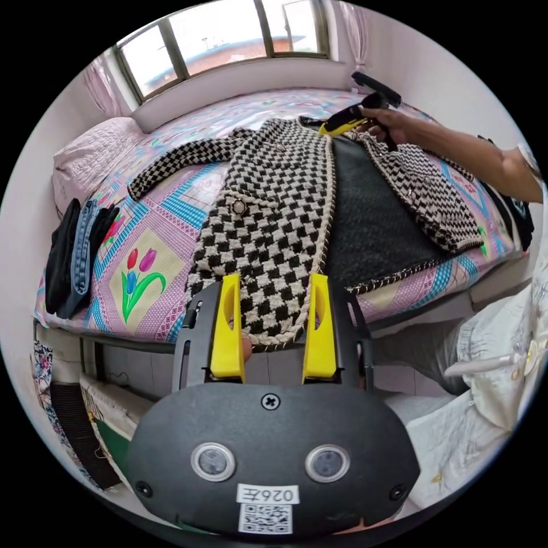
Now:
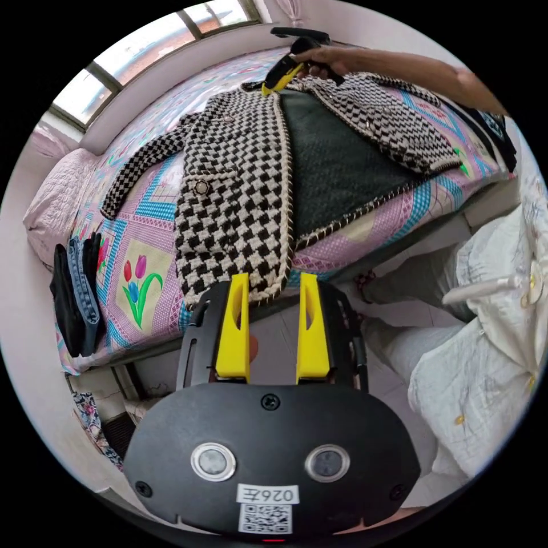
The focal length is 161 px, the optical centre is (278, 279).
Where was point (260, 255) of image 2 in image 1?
[281, 298]
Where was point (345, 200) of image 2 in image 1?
[375, 265]
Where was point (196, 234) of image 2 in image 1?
[219, 253]
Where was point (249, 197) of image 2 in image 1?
[285, 234]
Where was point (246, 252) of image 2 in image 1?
[267, 290]
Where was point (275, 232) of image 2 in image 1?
[303, 279]
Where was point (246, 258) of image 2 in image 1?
[266, 297]
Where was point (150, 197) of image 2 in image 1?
[181, 195]
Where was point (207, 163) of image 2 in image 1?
[250, 184]
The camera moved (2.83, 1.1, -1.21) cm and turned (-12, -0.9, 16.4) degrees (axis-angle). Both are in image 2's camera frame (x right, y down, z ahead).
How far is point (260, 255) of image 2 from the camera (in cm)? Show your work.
Match in image 1: (281, 298)
Lens distortion: small
Without the rotation = (281, 298) rotated by (12, 0.9, -16.4) degrees = (284, 263)
Shift in x = 284 - 260 = 24 px
Pixels from centre = 284 - 278 = 6 px
Depth = (focal length * move right - pixels from centre * move ahead) / shift = (161 * 2.83 - 6 * (-1.21)) / 24 = (455.63 - (-7.26)) / 24 = 462.89 / 24 = 19.3 cm
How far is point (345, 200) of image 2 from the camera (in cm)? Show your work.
Match in image 1: (375, 265)
Lens distortion: too large to triangulate
Depth ~ 19.7 cm
